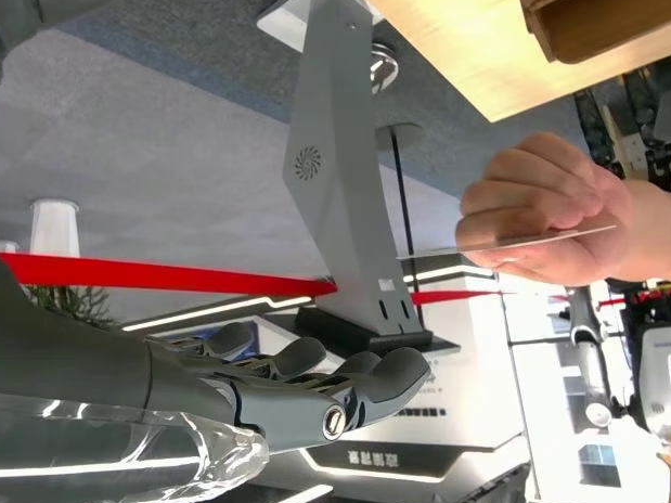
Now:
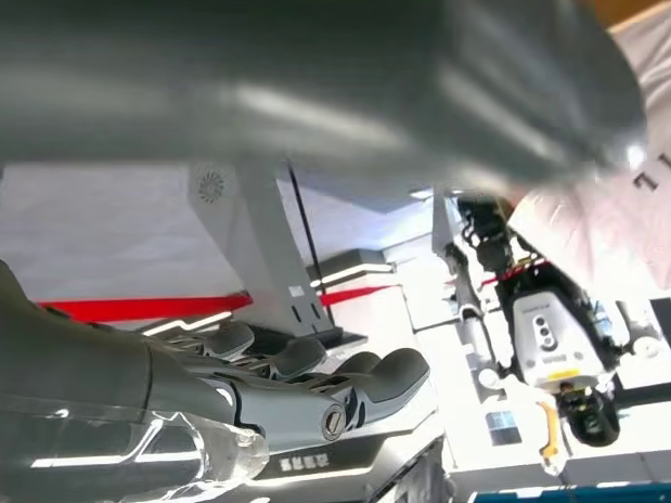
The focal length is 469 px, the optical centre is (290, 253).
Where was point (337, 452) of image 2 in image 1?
[408, 457]
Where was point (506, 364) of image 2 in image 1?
[624, 402]
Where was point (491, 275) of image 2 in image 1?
[617, 296]
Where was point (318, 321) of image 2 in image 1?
[406, 321]
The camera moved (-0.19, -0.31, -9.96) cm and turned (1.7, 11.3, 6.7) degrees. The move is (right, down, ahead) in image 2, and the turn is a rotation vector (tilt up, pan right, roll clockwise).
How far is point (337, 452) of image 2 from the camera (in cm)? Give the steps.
Same point in image 1: (408, 457)
Lens distortion: small
Without the rotation = (408, 457) rotated by (-1.7, -11.3, -6.7) degrees = (337, 457)
Disparity in y = 457 - 452 = 5 px, too small to triangulate
Depth ≈ 406.8 cm
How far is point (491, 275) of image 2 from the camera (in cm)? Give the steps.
Same point in image 1: (617, 296)
Lens distortion: small
Without the rotation = (617, 296) rotated by (-1.7, -11.3, -6.7) degrees = (498, 275)
Disparity in x = 498 - 491 = 7 px, too small to triangulate
Depth ≈ 194.1 cm
